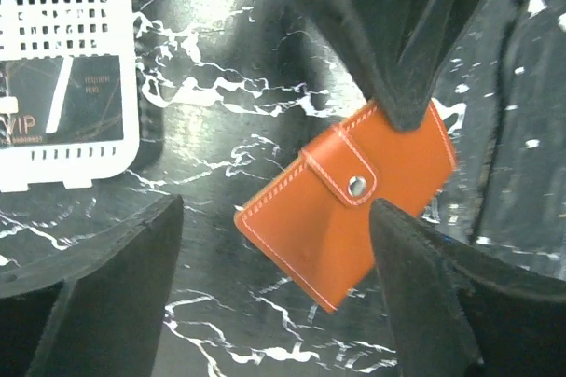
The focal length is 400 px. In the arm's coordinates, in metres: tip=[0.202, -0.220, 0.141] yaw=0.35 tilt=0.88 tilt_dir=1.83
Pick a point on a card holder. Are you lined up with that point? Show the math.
Card holder: at (365, 162)
Where the gripper would land if lowered vertically: (268, 198)
Gap right in the image ≈ 0.042 m
Gap up in the image ≈ 0.016 m
Image right, in the arm's axes = (cos(yaw), sin(yaw)) = (cos(0.35), sin(0.35)) = (0.939, 0.343)
Image up, in the arm's axes = (-sin(yaw), cos(yaw)) = (-0.343, 0.939)
Move = gap right × image right + gap up × image up = 0.042 × (0.939, 0.343) + 0.016 × (-0.343, 0.939) = (0.034, 0.029) m
Goal = tip + move = (0.202, -0.220) + (0.034, 0.029) = (0.236, -0.191) m
Length of the move = √(0.034² + 0.029²) = 0.045 m
Lined up (within 0.02 m)? 0.045 ≥ 0.02, so no
